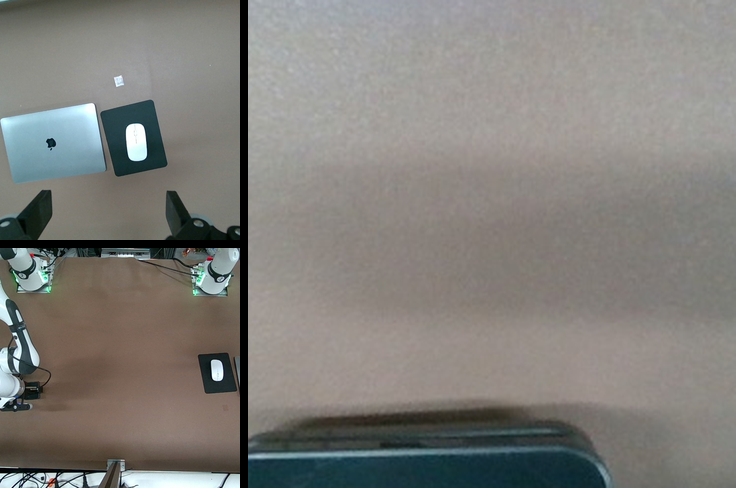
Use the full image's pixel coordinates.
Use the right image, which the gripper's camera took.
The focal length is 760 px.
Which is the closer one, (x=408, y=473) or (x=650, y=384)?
(x=408, y=473)

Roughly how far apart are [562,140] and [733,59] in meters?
0.036

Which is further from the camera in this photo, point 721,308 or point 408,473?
point 721,308

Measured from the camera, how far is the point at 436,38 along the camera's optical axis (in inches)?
5.86

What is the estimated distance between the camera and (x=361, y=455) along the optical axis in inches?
5.10

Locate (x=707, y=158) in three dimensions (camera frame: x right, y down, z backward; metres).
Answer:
(0.042, -0.017, -0.153)

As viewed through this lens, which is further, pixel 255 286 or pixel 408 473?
pixel 255 286

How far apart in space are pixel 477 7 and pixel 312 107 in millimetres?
37

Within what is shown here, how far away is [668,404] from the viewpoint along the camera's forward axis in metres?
0.160

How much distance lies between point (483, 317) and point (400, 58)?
0.053m

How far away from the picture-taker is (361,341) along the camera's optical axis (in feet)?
0.512

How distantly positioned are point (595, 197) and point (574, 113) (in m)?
0.017

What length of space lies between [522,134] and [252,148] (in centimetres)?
5.3

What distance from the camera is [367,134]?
15.1 cm

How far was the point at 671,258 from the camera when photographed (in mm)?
156

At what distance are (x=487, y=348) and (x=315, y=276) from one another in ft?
0.125

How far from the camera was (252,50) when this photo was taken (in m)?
0.148

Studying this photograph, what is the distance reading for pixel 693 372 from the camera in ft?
0.522

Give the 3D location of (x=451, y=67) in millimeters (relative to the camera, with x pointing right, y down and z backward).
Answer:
(-8, -33, -150)

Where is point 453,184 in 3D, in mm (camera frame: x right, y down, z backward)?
(-8, -12, -153)

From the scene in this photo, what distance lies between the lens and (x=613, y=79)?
15.1 centimetres
